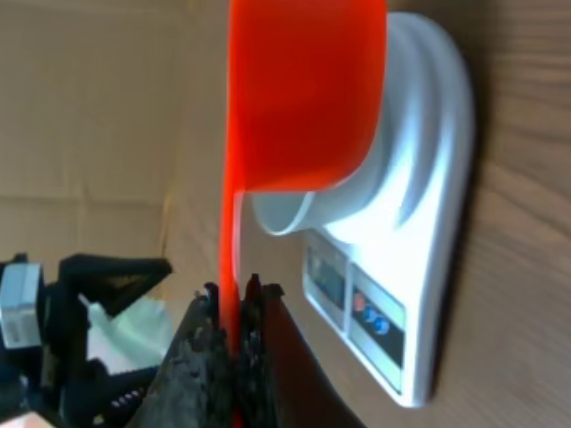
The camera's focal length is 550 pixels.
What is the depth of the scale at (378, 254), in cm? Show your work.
Actual size ≈ 21.8 cm
Opposite edges: (359, 359), (418, 15)
Apparent size = √((418 - 359)² + (359 - 15)²) = 349 px
Distance from the camera = focal length × actual size / apparent size = 550 × 21.8 / 349 = 34.4 cm
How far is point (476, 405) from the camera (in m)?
0.272
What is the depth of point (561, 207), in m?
0.235
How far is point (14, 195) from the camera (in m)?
1.070
